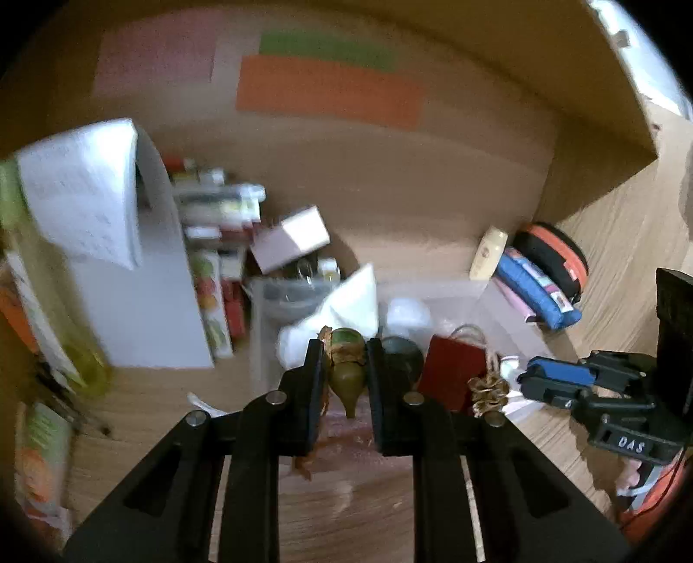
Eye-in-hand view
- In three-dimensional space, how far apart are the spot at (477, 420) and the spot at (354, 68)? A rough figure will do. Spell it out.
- Twelve inches
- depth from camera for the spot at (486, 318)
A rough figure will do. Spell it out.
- Fourteen inches
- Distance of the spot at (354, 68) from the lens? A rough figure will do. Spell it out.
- Nine inches
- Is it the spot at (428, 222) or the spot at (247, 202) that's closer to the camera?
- The spot at (247, 202)
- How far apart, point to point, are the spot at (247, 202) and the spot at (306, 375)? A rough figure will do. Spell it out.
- Six inches
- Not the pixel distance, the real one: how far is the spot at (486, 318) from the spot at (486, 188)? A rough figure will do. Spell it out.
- Eight inches
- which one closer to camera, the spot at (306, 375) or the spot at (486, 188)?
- The spot at (306, 375)
